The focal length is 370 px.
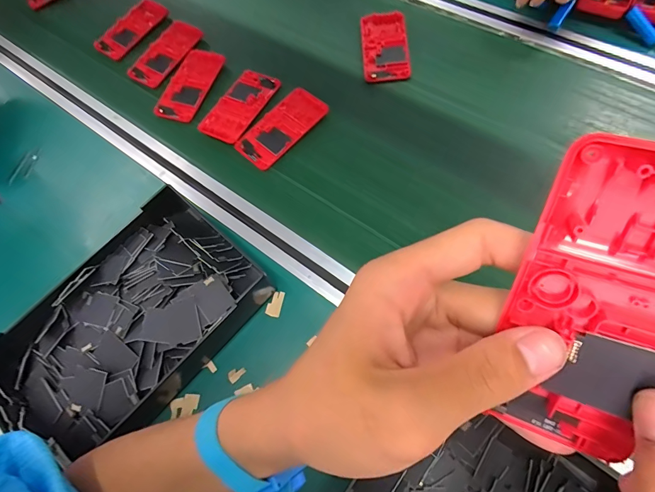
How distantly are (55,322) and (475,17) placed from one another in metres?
0.655

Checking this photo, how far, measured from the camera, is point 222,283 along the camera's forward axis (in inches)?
14.09

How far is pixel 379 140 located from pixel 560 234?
1.228 ft

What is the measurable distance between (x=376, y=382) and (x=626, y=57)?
1.923 feet

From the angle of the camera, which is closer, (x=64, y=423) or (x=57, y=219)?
(x=64, y=423)

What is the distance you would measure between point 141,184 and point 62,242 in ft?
0.488

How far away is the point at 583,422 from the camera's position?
153 millimetres

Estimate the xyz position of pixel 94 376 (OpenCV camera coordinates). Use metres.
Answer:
(-0.208, 0.116, 0.331)

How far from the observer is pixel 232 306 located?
1.136 feet

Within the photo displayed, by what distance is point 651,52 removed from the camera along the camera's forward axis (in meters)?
0.474

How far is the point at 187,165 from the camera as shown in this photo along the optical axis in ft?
1.631

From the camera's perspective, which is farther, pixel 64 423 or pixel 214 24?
pixel 214 24

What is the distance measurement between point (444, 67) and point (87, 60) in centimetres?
65.5

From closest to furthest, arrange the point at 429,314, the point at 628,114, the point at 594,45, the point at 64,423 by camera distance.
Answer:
the point at 429,314 < the point at 64,423 < the point at 628,114 < the point at 594,45

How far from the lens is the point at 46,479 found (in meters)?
0.225

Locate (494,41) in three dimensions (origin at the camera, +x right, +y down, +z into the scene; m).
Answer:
(0.230, -0.282, 0.513)

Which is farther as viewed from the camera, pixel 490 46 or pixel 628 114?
pixel 490 46

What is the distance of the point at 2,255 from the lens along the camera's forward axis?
0.507 meters

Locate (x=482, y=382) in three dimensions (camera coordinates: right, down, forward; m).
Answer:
(0.055, 0.048, 0.130)

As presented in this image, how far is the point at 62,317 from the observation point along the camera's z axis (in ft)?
1.211

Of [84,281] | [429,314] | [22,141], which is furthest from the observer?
[22,141]

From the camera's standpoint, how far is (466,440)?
307mm

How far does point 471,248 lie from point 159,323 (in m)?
0.301
